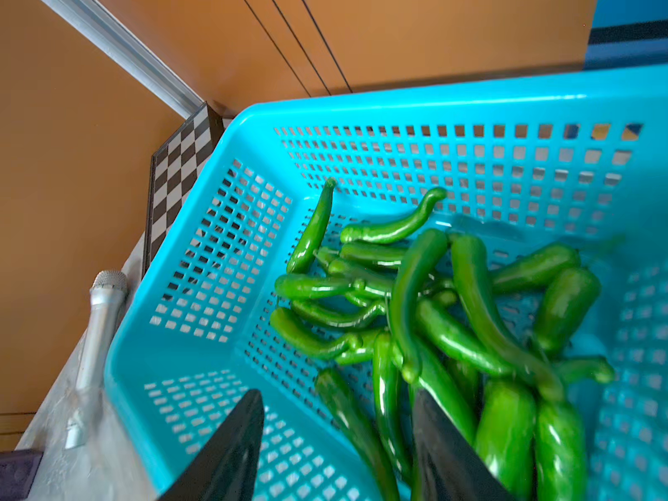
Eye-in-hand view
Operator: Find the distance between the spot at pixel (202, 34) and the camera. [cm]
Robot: Around 36.9 cm.
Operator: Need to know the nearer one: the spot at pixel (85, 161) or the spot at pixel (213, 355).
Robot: The spot at pixel (213, 355).
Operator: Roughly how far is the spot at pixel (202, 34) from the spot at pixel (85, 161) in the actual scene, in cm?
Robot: Around 30.6 cm.
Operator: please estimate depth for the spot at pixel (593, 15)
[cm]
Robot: Around 15.9 cm.
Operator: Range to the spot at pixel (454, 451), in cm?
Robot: Around 6.8 cm.
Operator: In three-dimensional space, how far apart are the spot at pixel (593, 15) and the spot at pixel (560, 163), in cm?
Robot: Around 8.7 cm.
